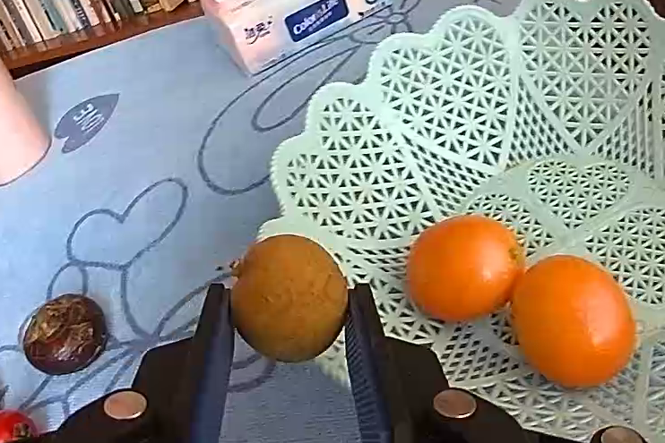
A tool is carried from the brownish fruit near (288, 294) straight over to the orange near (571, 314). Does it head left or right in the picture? Right.
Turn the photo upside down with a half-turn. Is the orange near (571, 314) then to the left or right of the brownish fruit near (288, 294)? Left.
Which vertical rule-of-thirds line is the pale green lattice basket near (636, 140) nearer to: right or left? Right.
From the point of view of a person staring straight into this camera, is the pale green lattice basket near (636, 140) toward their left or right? Left.
